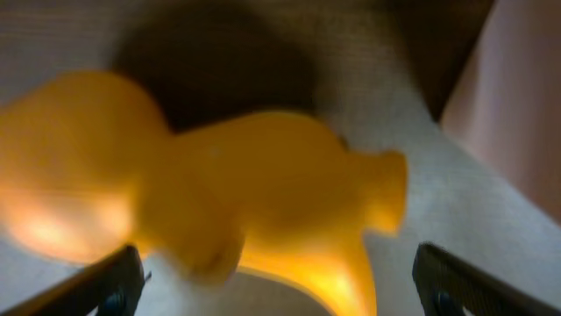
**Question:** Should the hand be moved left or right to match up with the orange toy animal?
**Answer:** left

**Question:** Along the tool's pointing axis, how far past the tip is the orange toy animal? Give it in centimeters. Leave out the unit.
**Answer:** 1.2

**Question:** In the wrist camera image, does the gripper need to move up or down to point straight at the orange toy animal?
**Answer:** up

